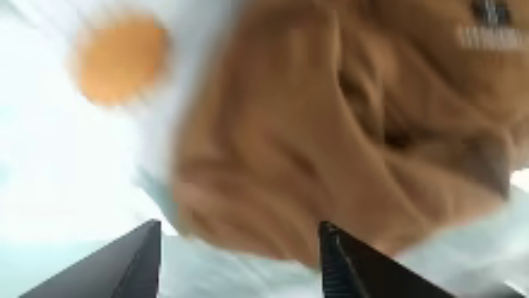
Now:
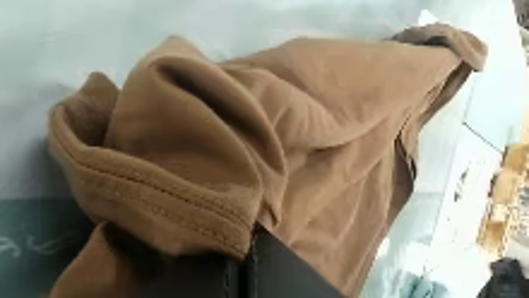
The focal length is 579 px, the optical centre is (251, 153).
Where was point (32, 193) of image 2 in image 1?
out of view
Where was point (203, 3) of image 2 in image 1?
out of view
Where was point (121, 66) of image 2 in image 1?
out of view
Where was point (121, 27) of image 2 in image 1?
out of view
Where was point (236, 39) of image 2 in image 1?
out of view
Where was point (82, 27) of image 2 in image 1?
out of view
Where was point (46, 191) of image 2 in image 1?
out of view
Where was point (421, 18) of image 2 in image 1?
out of view
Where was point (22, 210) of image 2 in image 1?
out of view
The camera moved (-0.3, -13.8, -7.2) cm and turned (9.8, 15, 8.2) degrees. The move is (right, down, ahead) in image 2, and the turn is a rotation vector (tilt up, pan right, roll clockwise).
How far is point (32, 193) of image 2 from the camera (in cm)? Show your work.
Match in image 1: out of view, so can't triangulate
Depth by eye ≈ 22.1 cm
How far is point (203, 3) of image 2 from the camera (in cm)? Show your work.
Match in image 1: out of view, so can't triangulate
Depth by eye ≈ 28.3 cm
